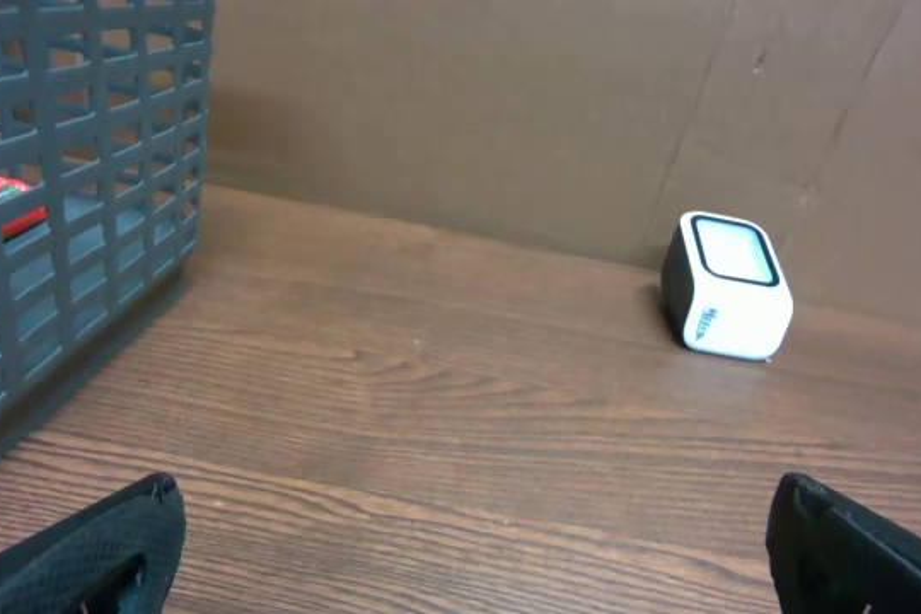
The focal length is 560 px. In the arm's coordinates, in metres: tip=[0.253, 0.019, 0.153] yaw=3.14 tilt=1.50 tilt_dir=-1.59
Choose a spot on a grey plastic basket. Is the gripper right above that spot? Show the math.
Grey plastic basket: at (74, 74)
Where the gripper would land: below the picture
Error right in the picture ≈ -0.177 m
Error up in the picture ≈ 0.194 m
Picture right, in the arm's axes = (cos(yaw), sin(yaw)) = (cos(3.14), sin(3.14)) = (-1.000, 0.002)
Picture up, in the arm's axes = (-sin(yaw), cos(yaw)) = (-0.002, -1.000)
Move = error right · picture right + error up · picture up = -0.177 · (-1.000, 0.002) + 0.194 · (-0.002, -1.000) = (0.177, -0.194) m
Goal = tip + move = (0.253, 0.019) + (0.177, -0.194) = (0.430, -0.175) m
Length of the move = √(0.177² + (-0.194)²) = 0.263 m
Lined up (within 0.02 m)? 0.263 ≥ 0.02, so no
